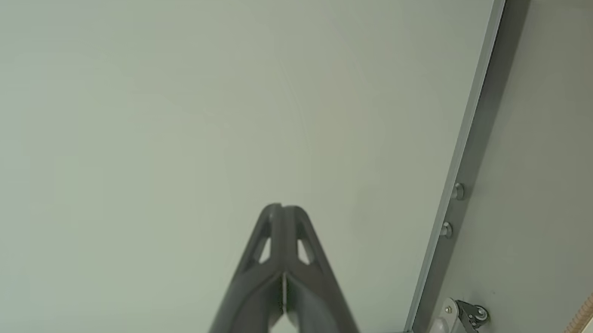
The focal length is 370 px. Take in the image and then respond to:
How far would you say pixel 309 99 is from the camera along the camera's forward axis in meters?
0.66

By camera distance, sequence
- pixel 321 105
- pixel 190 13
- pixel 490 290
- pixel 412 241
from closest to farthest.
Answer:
pixel 190 13 → pixel 321 105 → pixel 490 290 → pixel 412 241

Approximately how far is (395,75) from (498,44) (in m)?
0.24

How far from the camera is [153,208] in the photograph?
0.70 m

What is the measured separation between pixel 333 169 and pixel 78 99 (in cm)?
46.8

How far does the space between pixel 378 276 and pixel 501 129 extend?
0.41 meters

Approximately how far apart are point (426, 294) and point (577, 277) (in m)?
0.48

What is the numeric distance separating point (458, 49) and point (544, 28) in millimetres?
132

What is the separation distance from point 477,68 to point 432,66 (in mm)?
83

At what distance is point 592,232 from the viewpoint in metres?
0.53

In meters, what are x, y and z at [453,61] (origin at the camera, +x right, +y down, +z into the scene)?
(0.269, -0.180, 0.662)

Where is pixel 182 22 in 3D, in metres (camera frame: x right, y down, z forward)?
(-0.179, -0.226, 0.577)

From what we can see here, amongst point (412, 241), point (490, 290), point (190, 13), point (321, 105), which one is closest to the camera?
point (190, 13)

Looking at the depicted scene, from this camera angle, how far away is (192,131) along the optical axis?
650 mm

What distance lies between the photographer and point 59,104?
589mm

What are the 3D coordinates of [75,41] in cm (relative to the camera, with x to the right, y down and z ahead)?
(-34.4, -19.6, 55.6)

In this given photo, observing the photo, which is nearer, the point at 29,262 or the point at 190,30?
the point at 190,30

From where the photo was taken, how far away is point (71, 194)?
2.150 ft

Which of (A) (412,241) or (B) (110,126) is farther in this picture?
(A) (412,241)

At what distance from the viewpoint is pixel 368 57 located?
0.64 meters

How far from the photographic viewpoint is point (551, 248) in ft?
1.99

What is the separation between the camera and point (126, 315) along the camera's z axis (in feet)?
2.63

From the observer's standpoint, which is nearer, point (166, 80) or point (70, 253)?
point (166, 80)
